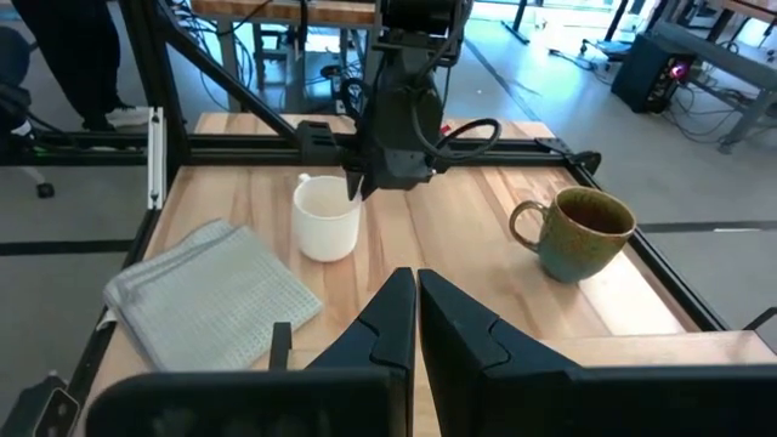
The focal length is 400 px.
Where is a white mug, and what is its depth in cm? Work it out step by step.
Position in the image: (324, 214)
Opposite edges: (322, 261), (329, 176)
Size in the image = √((329 - 322)² + (261 - 176)²) = 85 px
Real size ≈ 11.6 cm
Distance = focal length · real size / size in the image = 400 · 11.6 / 85 = 54.6 cm
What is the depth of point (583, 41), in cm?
452.2
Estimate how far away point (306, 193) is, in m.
0.523
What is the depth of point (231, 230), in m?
0.555
